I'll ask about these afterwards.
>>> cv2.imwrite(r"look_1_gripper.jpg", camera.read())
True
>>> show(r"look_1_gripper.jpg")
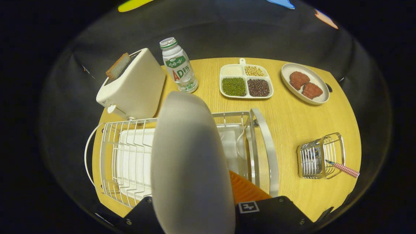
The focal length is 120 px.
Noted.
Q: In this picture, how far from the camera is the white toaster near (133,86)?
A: ~0.230 m
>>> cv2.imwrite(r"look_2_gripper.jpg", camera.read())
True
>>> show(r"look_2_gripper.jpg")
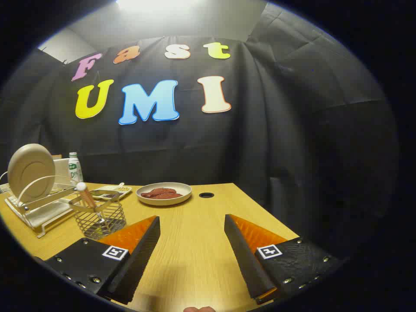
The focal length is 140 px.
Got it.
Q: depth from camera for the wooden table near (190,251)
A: ~0.177 m
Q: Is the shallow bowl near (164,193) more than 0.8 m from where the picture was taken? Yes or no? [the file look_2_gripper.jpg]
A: No
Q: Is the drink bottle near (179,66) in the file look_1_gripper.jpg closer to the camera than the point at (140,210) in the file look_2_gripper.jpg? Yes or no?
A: Yes
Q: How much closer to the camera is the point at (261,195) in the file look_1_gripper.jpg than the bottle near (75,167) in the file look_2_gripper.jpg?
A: 0.316 m
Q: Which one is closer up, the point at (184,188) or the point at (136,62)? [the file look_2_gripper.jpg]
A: The point at (184,188)
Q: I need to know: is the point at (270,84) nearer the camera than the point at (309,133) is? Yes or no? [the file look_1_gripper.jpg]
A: No
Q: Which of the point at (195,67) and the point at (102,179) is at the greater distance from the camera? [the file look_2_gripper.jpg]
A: The point at (195,67)
